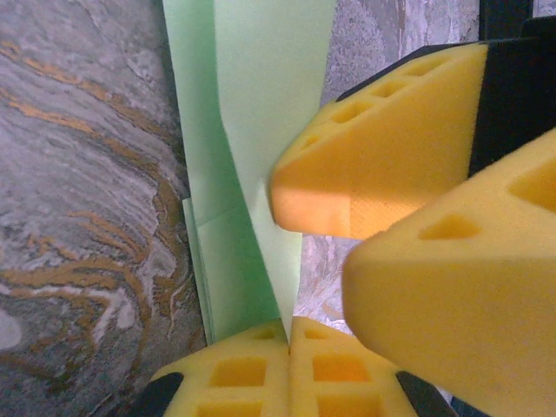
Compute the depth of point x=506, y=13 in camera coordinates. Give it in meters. 0.325 meters
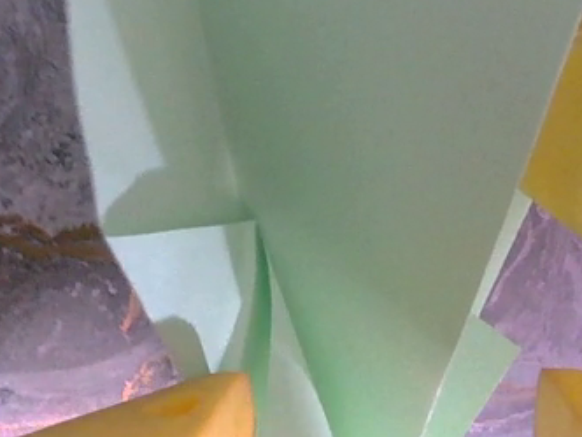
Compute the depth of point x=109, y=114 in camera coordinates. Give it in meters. 0.087 meters
